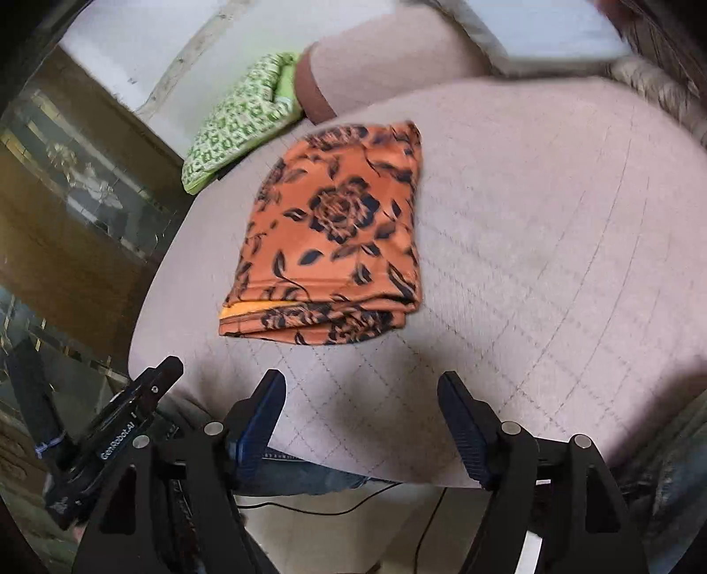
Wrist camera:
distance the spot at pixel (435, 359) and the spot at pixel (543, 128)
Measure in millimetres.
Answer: Straight line: 351 millimetres.
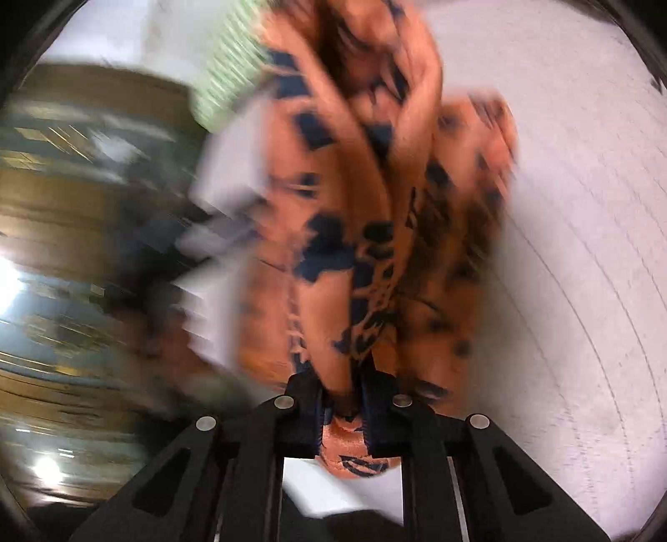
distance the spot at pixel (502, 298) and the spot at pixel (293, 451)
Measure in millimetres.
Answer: Straight line: 137 millimetres.
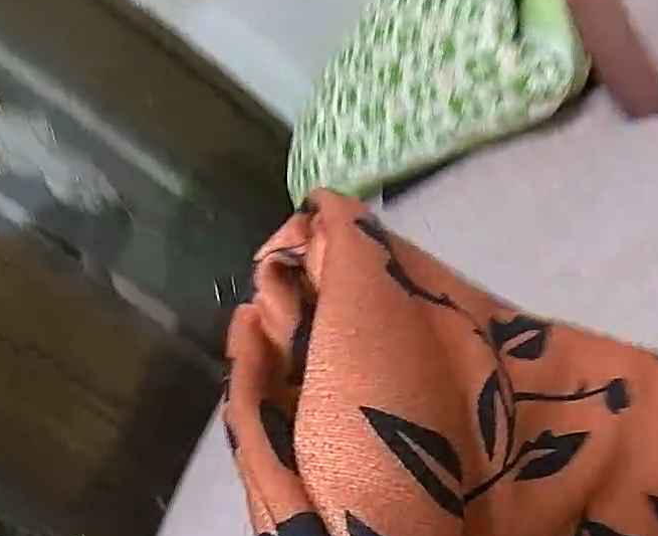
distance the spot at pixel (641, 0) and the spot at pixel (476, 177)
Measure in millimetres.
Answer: Straight line: 308 millimetres.
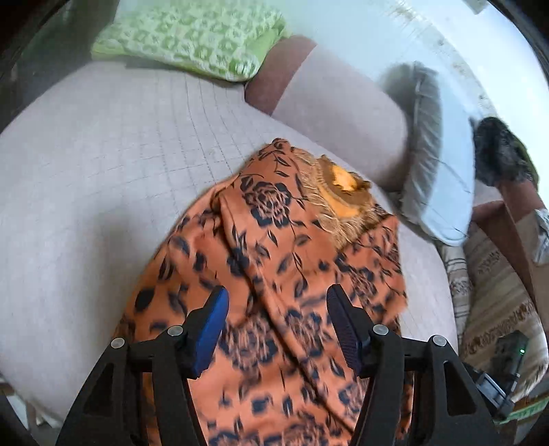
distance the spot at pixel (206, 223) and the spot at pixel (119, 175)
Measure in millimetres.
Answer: Straight line: 155 millimetres.
